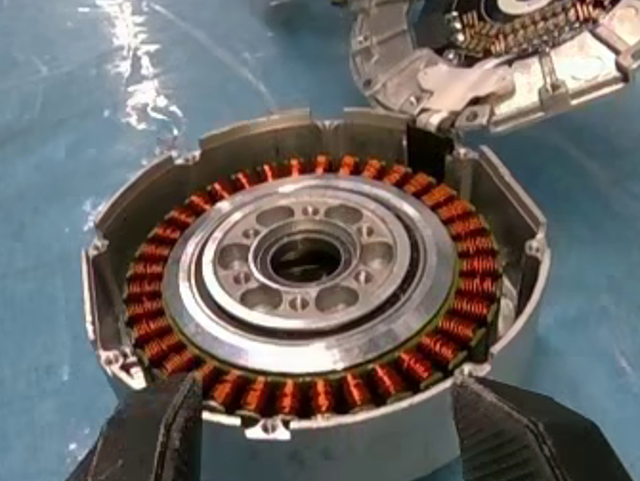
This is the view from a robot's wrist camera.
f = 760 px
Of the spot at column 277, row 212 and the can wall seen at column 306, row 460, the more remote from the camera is the spot at column 277, row 212.
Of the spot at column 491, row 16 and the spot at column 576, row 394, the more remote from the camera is the spot at column 491, row 16.
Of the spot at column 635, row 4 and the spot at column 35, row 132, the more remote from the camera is the spot at column 35, row 132.
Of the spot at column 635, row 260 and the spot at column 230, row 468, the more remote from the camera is the spot at column 635, row 260.
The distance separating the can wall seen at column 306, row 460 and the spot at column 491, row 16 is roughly 5.0 inches.
